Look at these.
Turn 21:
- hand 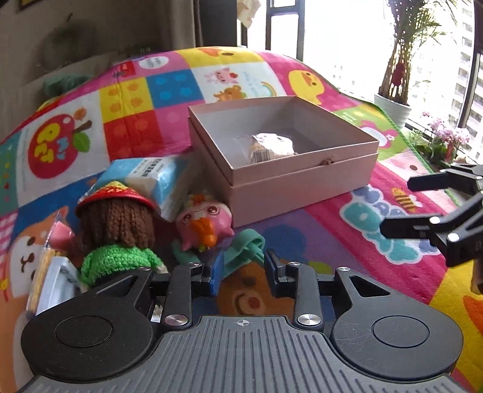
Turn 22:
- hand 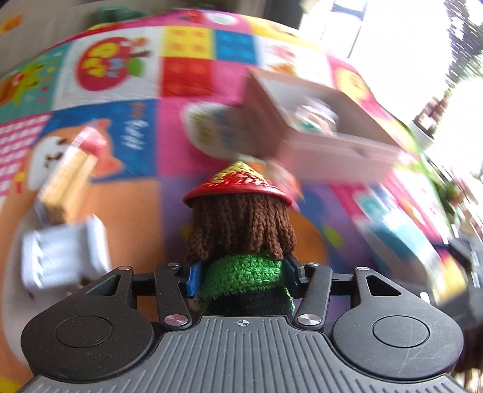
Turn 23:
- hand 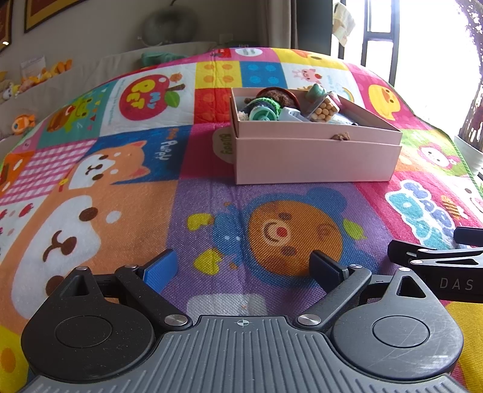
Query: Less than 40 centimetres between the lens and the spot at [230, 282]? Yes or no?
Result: yes
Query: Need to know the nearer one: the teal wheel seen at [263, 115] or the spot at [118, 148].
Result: the teal wheel seen at [263, 115]
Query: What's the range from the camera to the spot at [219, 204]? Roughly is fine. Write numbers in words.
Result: twenty-one centimetres
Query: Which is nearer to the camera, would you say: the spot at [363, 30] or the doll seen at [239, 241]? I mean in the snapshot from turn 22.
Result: the doll seen at [239, 241]
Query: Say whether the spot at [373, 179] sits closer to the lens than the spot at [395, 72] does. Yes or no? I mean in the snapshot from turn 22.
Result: yes
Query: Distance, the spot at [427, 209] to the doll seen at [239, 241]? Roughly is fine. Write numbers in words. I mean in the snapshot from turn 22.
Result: thirty-eight centimetres
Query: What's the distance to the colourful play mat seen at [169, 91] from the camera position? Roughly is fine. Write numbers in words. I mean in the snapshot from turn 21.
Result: thirty-nine centimetres
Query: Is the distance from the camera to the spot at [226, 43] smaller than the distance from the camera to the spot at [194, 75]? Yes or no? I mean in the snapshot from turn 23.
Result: no
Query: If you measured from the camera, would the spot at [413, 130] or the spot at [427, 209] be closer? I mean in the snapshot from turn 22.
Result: the spot at [427, 209]
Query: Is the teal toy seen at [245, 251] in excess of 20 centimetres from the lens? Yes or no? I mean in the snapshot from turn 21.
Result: no
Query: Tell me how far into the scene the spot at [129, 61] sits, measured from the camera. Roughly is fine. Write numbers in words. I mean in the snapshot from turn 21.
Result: forty-four centimetres
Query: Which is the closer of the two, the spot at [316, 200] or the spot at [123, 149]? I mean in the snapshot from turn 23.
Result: the spot at [316, 200]
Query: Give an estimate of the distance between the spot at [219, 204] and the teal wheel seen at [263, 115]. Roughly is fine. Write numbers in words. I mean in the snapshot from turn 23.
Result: eleven centimetres
